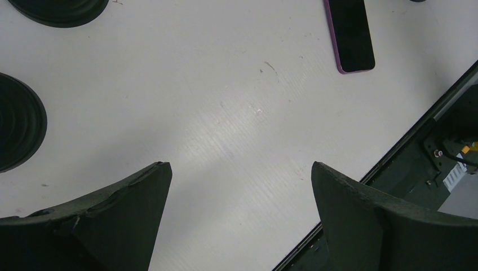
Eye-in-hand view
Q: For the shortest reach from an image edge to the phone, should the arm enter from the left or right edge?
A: Right.
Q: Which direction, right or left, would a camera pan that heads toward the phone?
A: Right.
